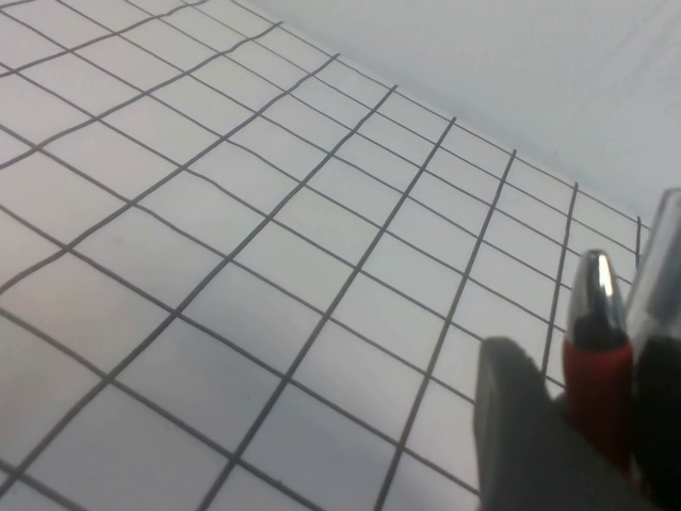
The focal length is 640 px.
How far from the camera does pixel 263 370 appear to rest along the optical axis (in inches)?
9.45

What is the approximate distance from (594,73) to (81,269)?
343mm

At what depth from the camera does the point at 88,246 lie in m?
0.255

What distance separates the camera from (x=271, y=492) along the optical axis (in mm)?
205

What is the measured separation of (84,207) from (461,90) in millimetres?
293

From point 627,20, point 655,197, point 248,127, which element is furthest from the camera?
point 655,197

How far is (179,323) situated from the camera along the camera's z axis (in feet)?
0.796

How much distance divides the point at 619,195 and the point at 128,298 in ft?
1.167

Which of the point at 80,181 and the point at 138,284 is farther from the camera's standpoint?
the point at 80,181

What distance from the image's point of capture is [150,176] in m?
0.302

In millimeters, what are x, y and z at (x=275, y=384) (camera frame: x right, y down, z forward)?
(-24, 48, 237)

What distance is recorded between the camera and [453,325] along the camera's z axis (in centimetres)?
29.9

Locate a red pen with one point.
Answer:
(594, 363)

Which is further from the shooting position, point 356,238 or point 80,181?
point 356,238

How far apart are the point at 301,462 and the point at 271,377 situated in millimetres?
35

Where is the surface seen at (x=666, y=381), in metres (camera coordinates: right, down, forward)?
(0.052, 0.020, 0.104)

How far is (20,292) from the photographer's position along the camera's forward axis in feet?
0.747

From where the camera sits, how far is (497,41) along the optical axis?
440 mm
